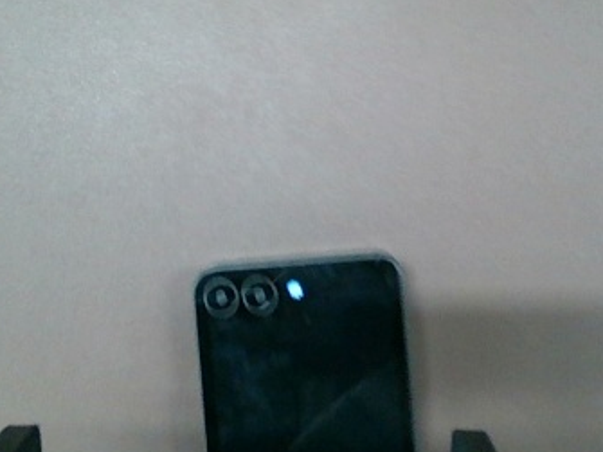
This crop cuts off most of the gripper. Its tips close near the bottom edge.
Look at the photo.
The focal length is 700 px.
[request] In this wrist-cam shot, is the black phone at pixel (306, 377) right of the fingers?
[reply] Yes.
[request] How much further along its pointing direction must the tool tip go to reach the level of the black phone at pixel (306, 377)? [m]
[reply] 0.073 meters.
